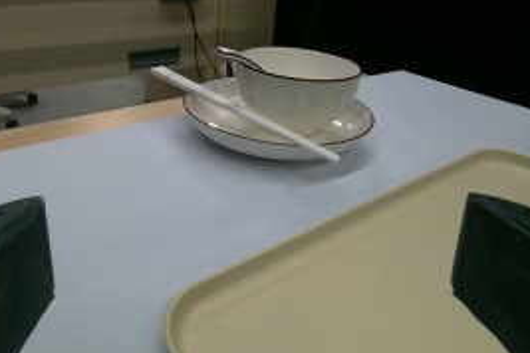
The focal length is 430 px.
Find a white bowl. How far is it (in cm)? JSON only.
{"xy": [304, 90], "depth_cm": 34.9}
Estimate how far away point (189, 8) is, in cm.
148.4
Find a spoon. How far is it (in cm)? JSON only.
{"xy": [229, 52], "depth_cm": 35.3}
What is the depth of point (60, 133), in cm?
45.1
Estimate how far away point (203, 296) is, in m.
0.221
